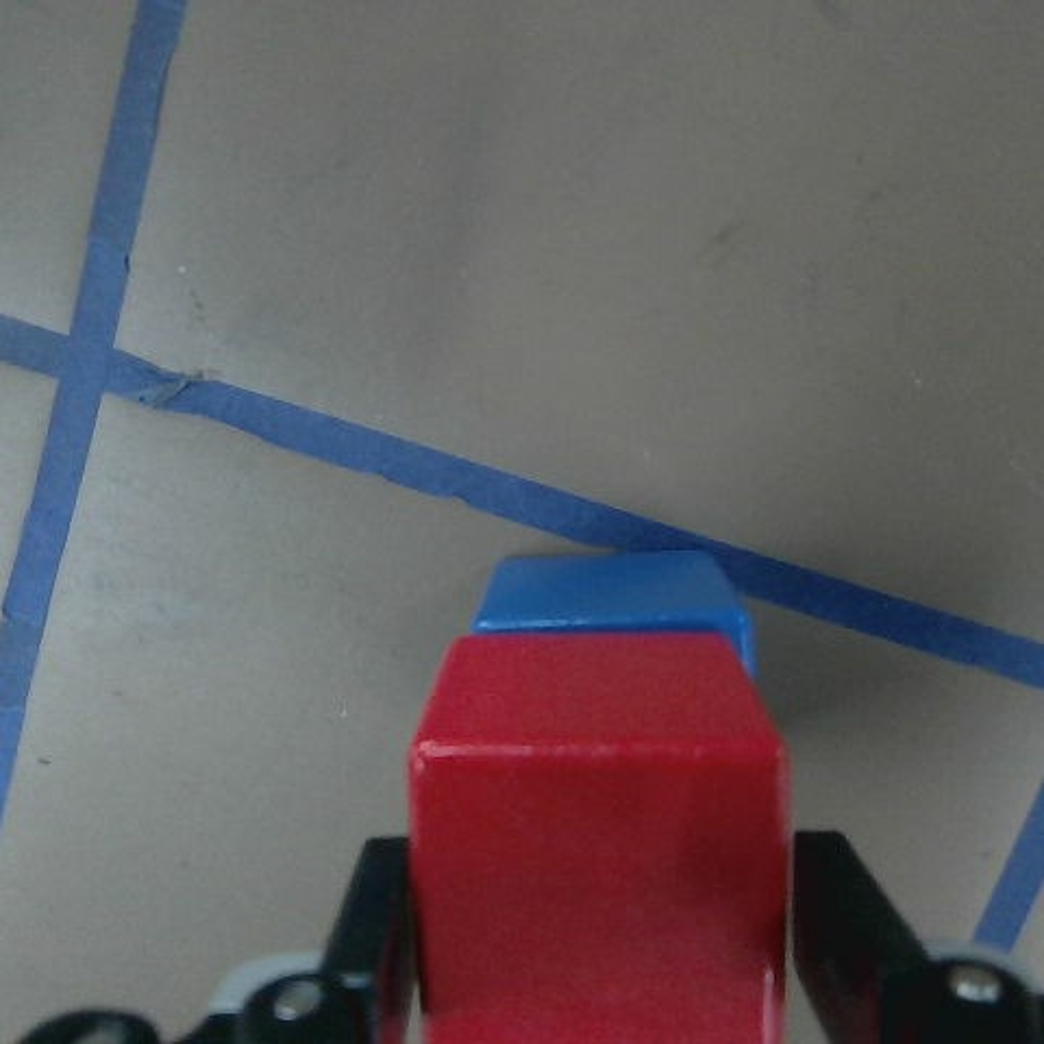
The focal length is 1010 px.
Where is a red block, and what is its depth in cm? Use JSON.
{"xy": [601, 773], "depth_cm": 13.4}
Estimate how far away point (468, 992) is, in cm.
13.9
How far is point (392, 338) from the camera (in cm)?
21.8
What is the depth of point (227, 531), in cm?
22.8
